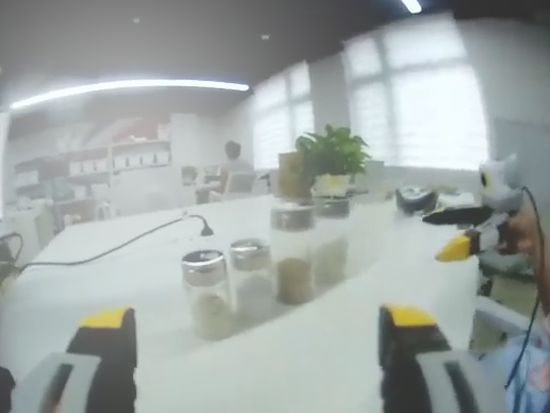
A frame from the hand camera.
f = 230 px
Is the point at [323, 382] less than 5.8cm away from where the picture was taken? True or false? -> false
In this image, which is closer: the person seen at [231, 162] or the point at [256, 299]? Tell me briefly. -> The point at [256, 299].
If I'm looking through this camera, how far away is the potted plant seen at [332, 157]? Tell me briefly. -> That's 97.3cm.
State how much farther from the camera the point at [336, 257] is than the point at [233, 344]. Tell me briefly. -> My estimate is 11.8cm.
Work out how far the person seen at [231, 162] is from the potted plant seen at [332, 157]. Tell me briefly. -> Close to 208.1cm.
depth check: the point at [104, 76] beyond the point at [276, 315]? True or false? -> true
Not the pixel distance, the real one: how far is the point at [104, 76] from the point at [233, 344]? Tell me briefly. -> About 402.3cm.
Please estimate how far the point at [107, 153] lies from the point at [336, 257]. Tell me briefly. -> Best guess: 525.0cm.
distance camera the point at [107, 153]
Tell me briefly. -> Around 377.7cm.
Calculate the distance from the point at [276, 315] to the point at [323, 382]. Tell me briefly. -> Roughly 11.3cm.
